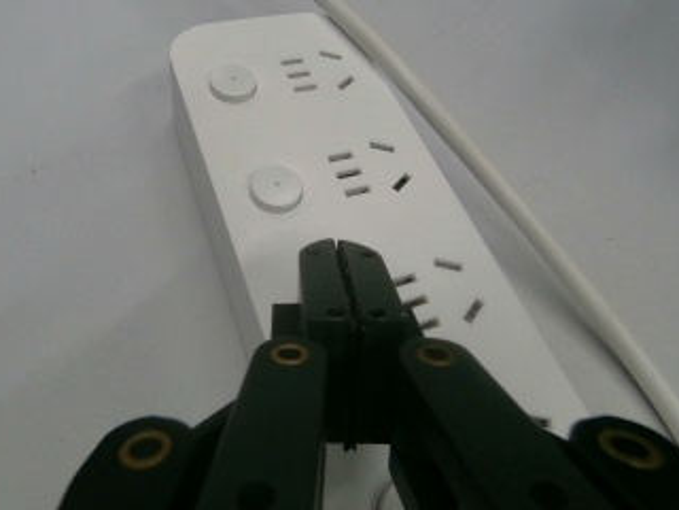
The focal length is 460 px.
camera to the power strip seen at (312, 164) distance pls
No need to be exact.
The camera is 13 cm from the power strip seen at (312, 164).

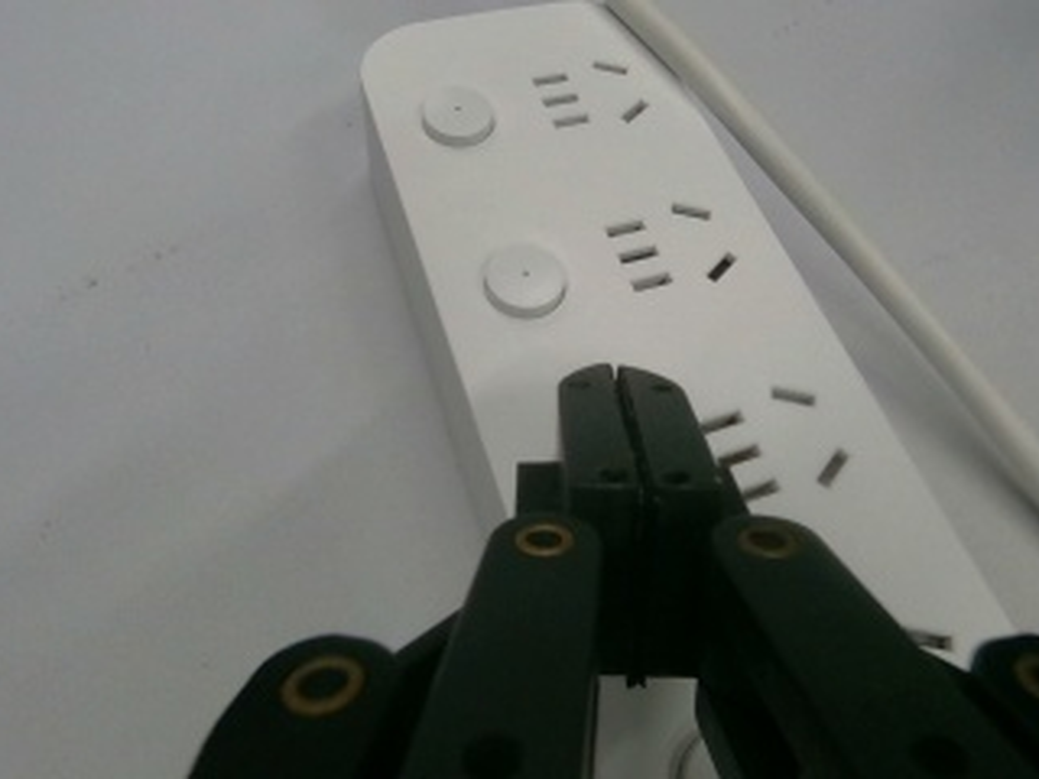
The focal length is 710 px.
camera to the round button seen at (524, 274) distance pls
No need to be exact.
The camera is 12 cm from the round button seen at (524, 274).

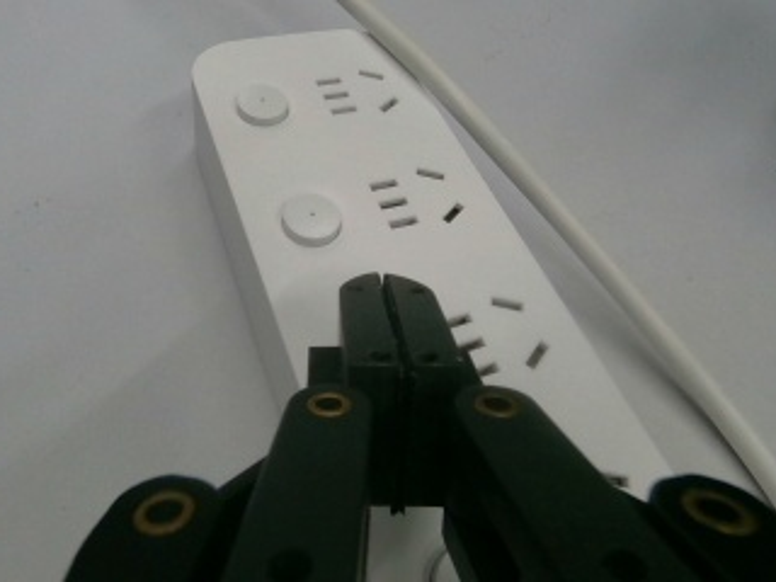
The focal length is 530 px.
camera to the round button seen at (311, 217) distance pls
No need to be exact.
The camera is 13 cm from the round button seen at (311, 217).

